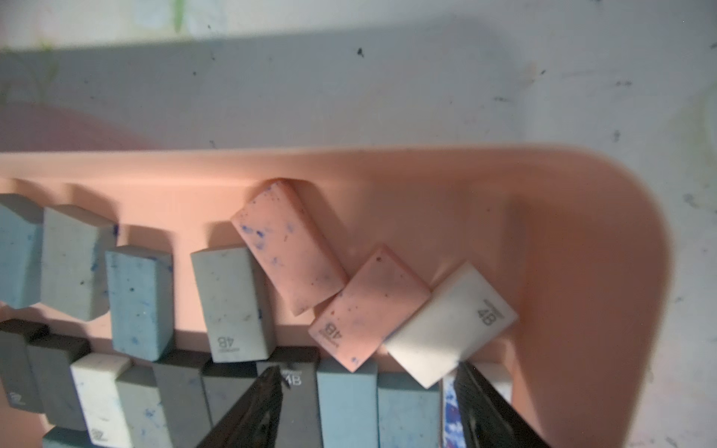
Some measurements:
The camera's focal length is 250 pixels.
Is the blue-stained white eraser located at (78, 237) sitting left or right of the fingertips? Left, judging by the image.
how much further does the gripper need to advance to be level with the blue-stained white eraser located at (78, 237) Close to 0.030 meters.
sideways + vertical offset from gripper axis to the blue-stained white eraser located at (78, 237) It's 0.120 meters left and 0.038 meters up.
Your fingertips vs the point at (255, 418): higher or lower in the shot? The fingertips are higher in the shot.
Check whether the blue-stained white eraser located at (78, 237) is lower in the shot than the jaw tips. No.
